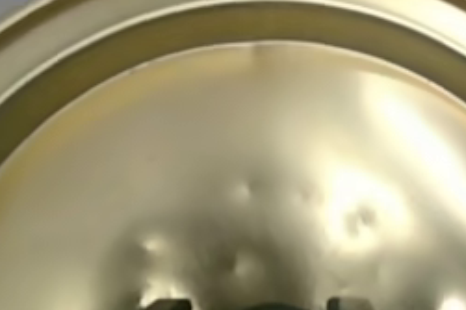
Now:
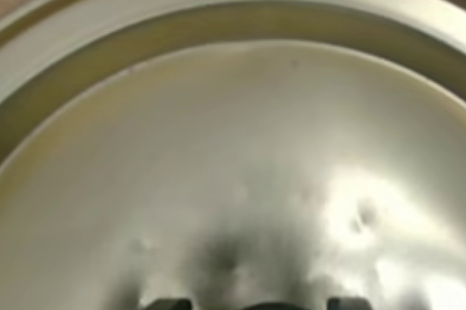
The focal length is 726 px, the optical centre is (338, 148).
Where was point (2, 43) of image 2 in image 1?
moved
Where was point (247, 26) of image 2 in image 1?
moved
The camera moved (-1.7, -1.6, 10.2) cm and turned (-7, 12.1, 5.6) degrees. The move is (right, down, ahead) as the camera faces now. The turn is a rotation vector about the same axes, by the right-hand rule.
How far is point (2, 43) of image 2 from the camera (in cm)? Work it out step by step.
Same point in image 1: it moved, so can't triangulate
Estimated depth: about 13.8 cm
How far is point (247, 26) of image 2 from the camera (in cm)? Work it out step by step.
Same point in image 1: it moved, so can't triangulate
Estimated depth: about 14.5 cm
